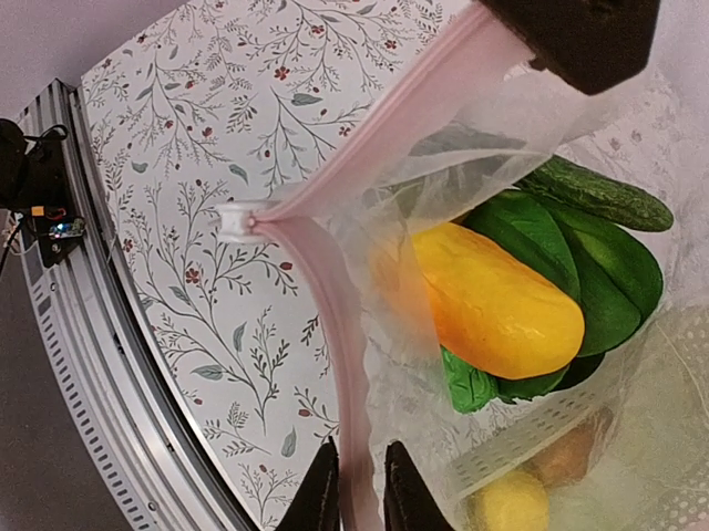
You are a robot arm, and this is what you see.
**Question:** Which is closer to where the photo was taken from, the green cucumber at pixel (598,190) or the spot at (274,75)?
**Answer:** the green cucumber at pixel (598,190)

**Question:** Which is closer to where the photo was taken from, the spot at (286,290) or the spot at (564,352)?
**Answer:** the spot at (564,352)

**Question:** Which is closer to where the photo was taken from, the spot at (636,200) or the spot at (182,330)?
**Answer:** the spot at (636,200)

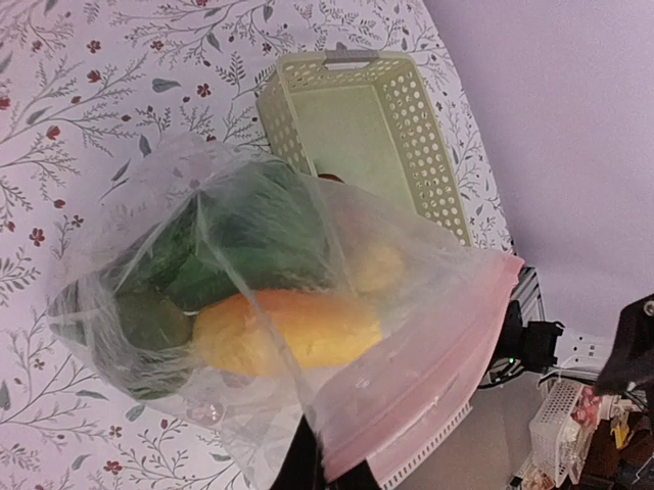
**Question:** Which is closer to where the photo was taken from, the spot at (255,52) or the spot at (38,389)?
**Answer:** the spot at (38,389)

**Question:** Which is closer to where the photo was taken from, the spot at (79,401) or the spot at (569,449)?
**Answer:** the spot at (79,401)

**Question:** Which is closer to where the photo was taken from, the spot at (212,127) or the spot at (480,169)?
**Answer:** the spot at (212,127)

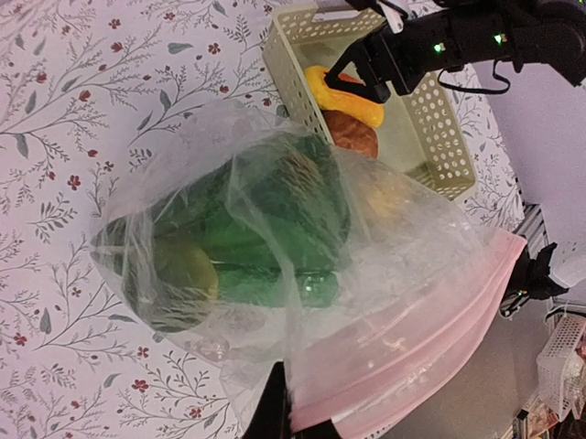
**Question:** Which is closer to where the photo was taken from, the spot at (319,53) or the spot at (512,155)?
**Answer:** the spot at (319,53)

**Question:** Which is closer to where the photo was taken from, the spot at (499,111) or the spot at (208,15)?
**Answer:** the spot at (208,15)

